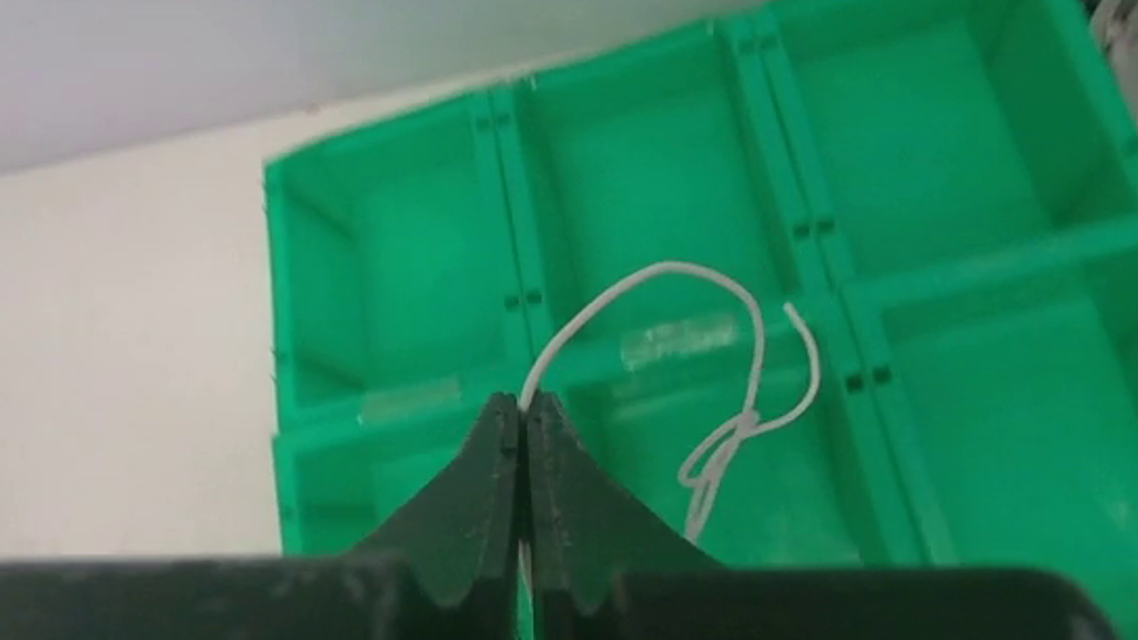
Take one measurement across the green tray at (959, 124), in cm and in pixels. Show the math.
True span ≈ 12.2 cm
Edges: (793, 157), (1103, 62)
Apparent span = sqrt((1103 - 793)^2 + (157 - 62)^2) = 324 px
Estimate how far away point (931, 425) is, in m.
0.354
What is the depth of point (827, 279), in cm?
31.7
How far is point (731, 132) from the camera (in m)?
0.424
